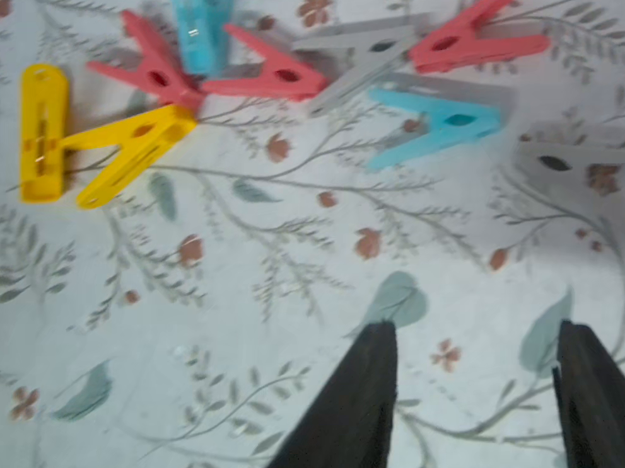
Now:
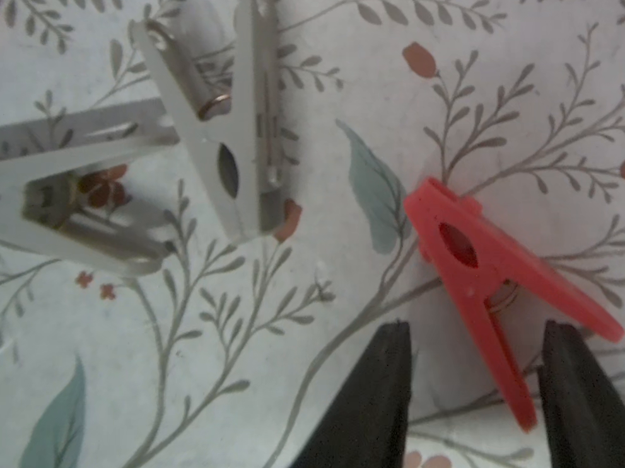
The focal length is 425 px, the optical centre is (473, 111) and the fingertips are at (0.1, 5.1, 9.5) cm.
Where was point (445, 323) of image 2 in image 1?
out of view
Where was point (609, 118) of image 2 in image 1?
out of view
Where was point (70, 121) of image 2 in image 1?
[585, 130]
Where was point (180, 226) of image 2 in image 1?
out of view
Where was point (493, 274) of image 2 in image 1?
out of view
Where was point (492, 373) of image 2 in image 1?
out of view
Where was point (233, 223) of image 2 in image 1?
out of view
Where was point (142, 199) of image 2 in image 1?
out of view
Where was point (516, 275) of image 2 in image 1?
out of view
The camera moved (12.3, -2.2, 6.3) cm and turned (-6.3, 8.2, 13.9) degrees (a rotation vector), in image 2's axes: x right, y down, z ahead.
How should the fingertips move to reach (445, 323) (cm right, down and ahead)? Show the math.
Same point in image 1: out of view, so can't triangulate
Depth ≈ 10.5 cm
Right of the camera ≈ -0.7 cm
Down from the camera ≈ 4.9 cm
Offset = (right, down, depth) - fingertips = (-0.7, 4.9, 10.5) - (0.1, 5.1, 9.5) = (-0.8, -0.2, 1.0) cm
Is that point where the fingertips would close? maybe
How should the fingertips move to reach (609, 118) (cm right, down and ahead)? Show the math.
Same point in image 1: out of view, so can't triangulate
Depth ≈ 10.8 cm
Right of the camera = (x - centre x) × depth / focal length = (609 - 473) × 10.8 / 425 = 3.5 cm
Down from the camera = (y - centre y) × depth / focal length = (118 - 111) × 10.8 / 425 = 0.2 cm
Offset = (right, down, depth) - fingertips = (3.5, 0.2, 10.8) - (0.1, 5.1, 9.5) = (3.4, -4.9, 1.3) cm
Is that point where the fingertips would close? no
